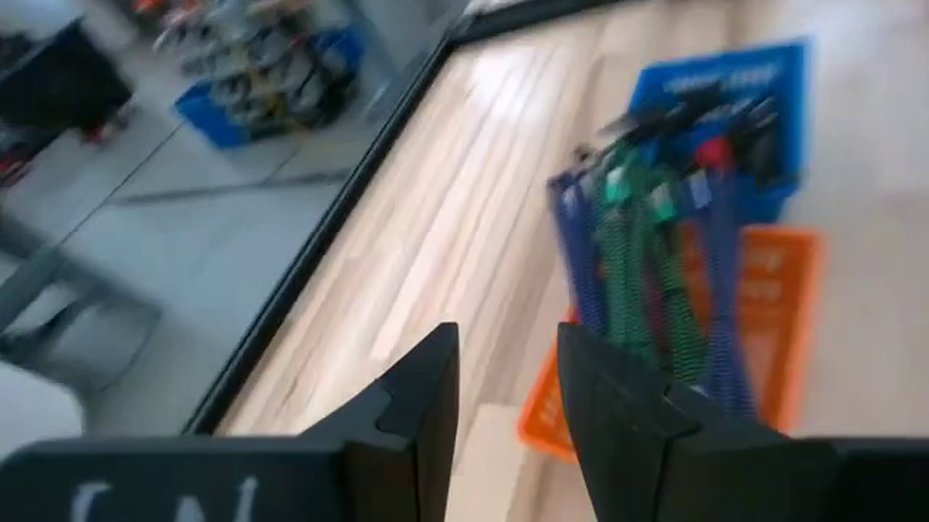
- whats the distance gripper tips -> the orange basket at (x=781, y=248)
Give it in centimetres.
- 21.3 centimeters
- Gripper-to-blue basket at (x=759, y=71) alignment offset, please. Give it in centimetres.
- right 20.8 centimeters and up 7.3 centimeters
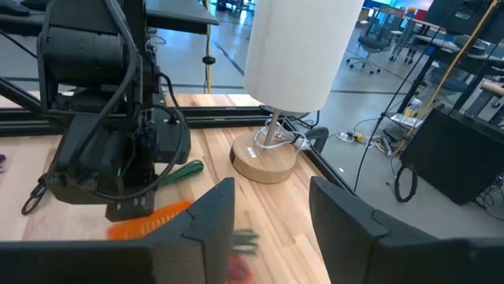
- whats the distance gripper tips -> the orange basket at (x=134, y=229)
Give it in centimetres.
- 28.4 centimeters
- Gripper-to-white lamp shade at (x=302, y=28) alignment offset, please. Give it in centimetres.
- right 6.0 centimeters and up 8.1 centimeters
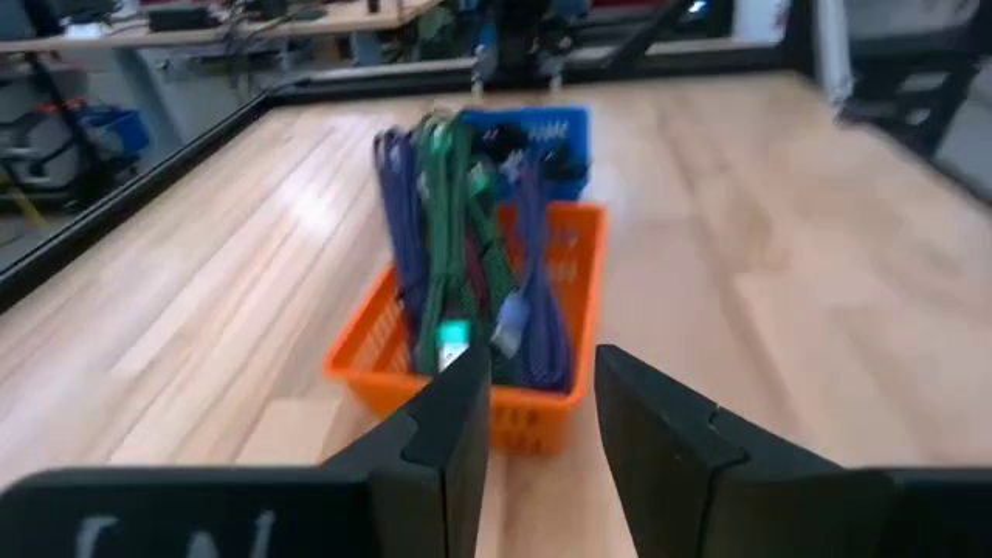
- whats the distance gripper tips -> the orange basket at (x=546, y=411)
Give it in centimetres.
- 9.2 centimeters
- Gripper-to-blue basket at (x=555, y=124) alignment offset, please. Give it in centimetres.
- right 3.8 centimeters and up 3.6 centimeters
